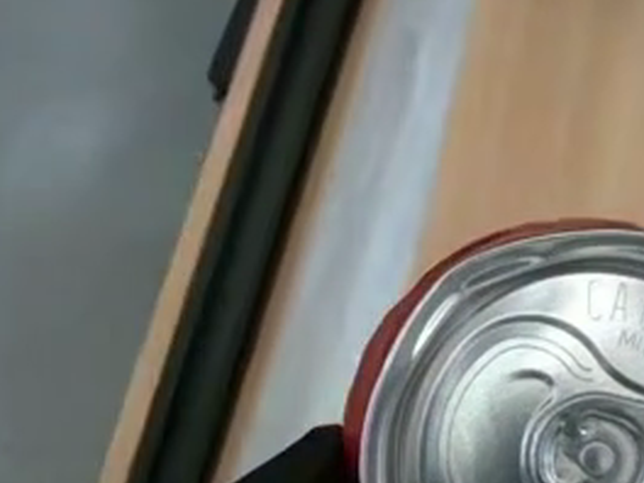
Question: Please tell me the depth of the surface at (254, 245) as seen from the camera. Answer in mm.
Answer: 262 mm.

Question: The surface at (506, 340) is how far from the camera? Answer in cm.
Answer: 8.5 cm.

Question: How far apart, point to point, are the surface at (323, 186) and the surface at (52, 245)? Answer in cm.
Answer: 107.9 cm.

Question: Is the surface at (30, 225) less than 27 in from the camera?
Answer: No.

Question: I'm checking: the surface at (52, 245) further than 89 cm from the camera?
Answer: Yes.

